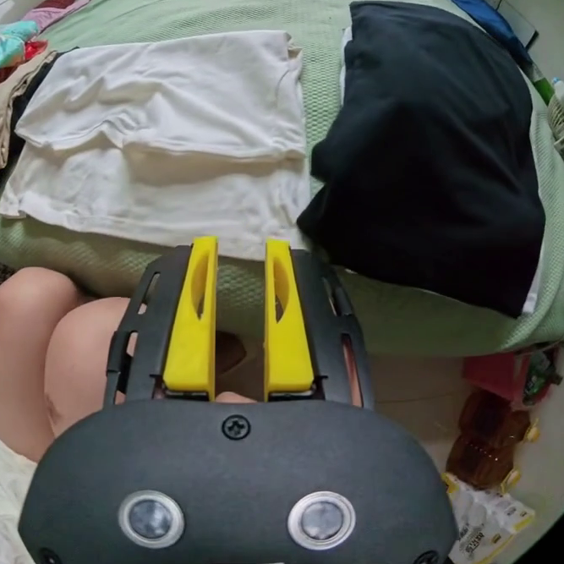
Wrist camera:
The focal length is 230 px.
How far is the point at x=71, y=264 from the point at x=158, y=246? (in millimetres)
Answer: 167
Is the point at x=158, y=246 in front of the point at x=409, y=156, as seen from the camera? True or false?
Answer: False.
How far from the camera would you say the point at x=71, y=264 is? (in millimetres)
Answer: 260
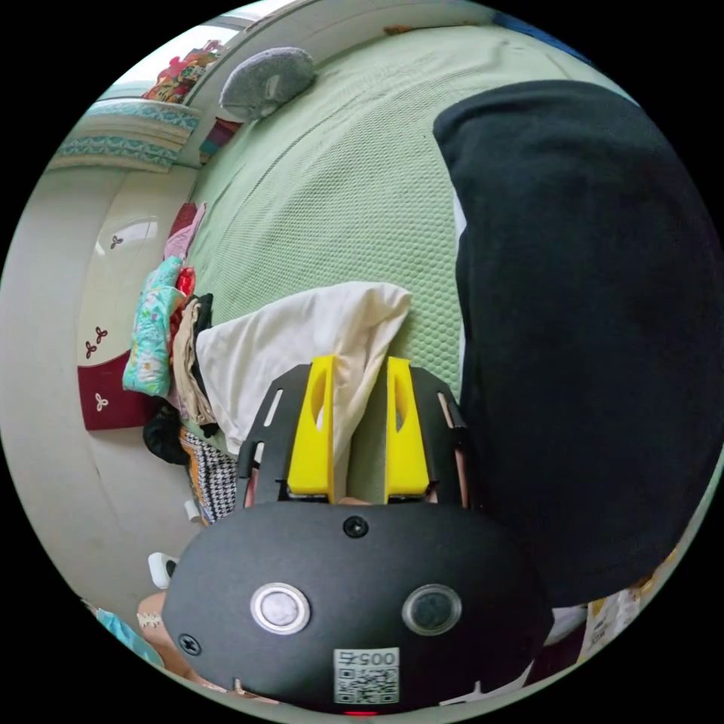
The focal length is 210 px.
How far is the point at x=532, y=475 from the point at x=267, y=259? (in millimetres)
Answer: 453
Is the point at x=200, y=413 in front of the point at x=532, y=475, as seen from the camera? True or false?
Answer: False.
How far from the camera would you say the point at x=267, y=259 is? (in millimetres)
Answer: 344
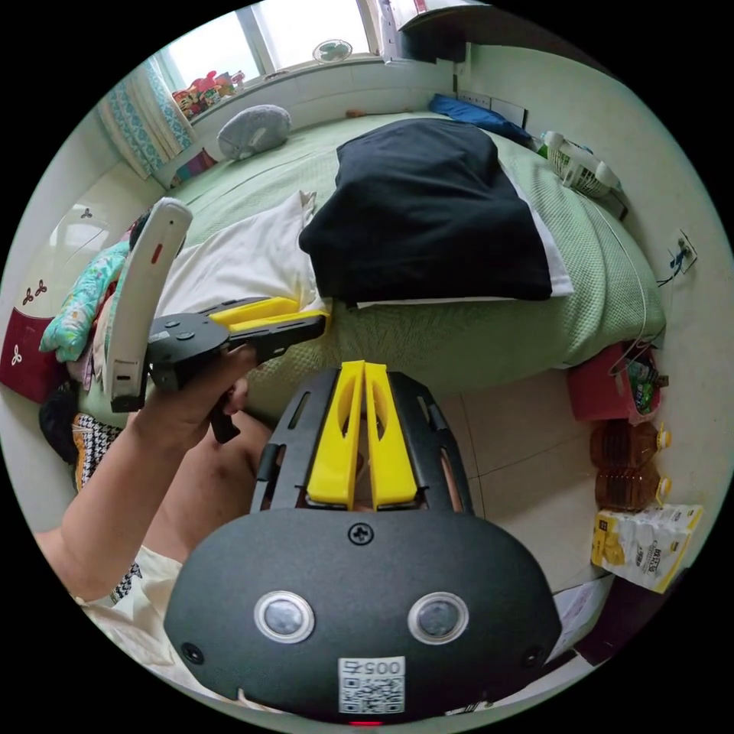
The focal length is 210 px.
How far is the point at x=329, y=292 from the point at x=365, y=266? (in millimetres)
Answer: 57
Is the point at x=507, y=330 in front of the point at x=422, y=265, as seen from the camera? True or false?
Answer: False.
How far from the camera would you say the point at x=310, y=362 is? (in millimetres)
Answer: 283
